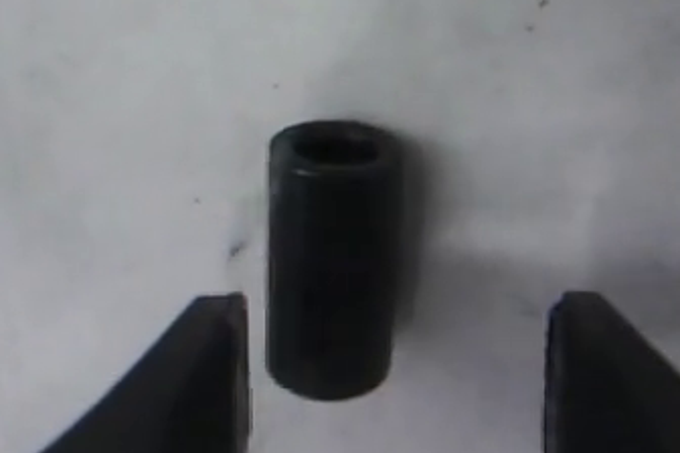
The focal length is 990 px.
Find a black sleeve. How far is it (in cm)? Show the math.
Pixel: (332, 251)
Edge pixels: (333, 399), (338, 122)
Apparent span = sqrt((338 - 333)^2 + (399 - 122)^2) = 277 px
Real span: about 3.7 cm
Distance = focal length * real span / apparent span = 990 * 3.7 / 277 = 13.2 cm
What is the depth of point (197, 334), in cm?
9.8
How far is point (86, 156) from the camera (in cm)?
15.7
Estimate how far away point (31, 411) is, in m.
0.178
